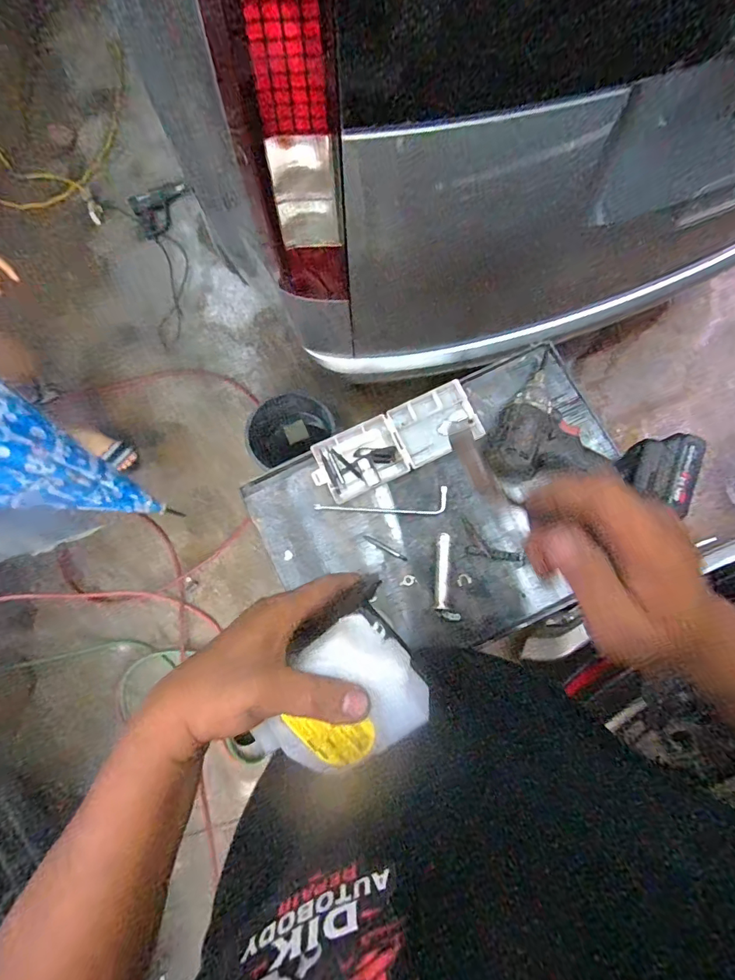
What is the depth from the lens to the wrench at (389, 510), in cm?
59.9
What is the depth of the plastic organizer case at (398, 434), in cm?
60.8
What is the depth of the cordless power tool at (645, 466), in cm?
56.9
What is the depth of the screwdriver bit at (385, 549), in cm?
59.3
